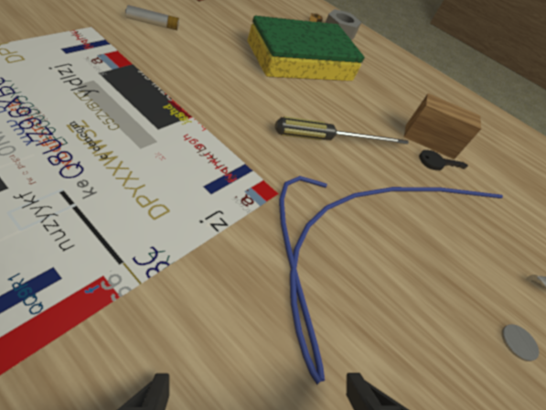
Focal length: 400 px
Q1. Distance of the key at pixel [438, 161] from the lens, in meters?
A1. around 0.316 m

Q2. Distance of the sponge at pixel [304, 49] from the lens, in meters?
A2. around 0.327 m

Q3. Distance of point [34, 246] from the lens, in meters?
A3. around 0.177 m

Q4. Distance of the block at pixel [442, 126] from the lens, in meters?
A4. around 0.316 m

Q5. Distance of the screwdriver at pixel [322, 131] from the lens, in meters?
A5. around 0.286 m

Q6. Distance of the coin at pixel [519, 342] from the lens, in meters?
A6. around 0.226 m

